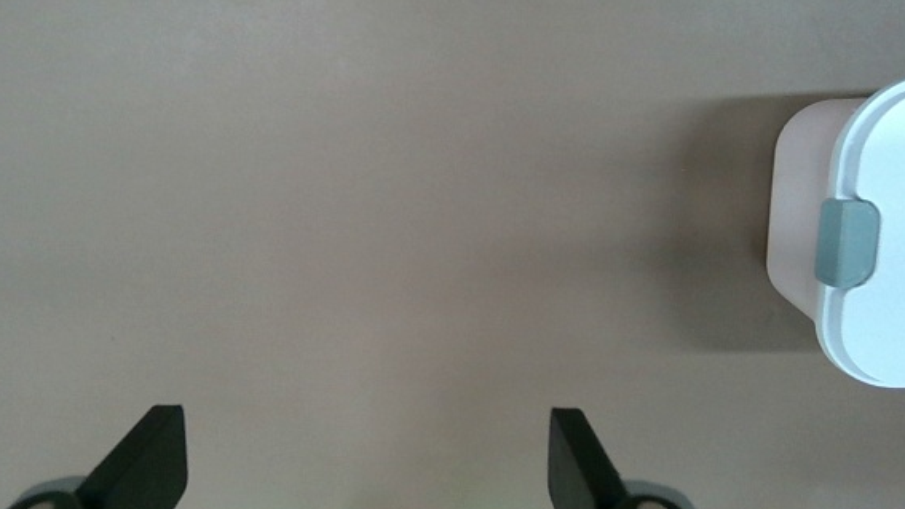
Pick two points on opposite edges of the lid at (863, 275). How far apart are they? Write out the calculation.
True size: about 20.8 cm
Edge pixels: (863, 104), (863, 380)
Size in pixels = 380 - 104 = 276 px
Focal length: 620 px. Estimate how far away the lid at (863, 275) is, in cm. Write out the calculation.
Depth = focal length * true size / size in pixels = 620 * 20.8 / 276 = 46.7 cm
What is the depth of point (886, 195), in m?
0.437
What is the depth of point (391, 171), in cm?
60.7
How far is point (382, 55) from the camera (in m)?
0.585
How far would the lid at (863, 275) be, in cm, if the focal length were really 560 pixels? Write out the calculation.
Depth = focal length * true size / size in pixels = 560 * 20.8 / 276 = 42.2 cm
